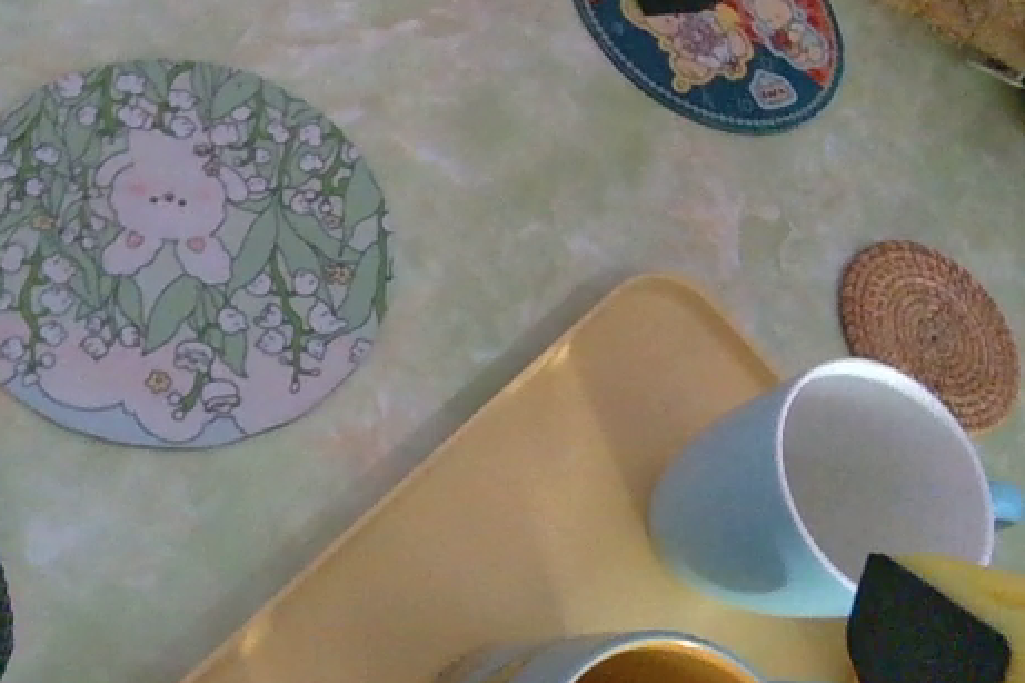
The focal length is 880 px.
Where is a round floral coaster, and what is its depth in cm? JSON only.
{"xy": [165, 234], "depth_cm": 36.2}
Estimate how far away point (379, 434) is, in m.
0.35
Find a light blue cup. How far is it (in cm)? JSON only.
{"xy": [848, 466], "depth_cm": 33.2}
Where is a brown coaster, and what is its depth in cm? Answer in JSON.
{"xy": [917, 312], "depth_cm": 45.6}
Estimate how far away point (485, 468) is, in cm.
35.5
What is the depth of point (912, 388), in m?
0.30
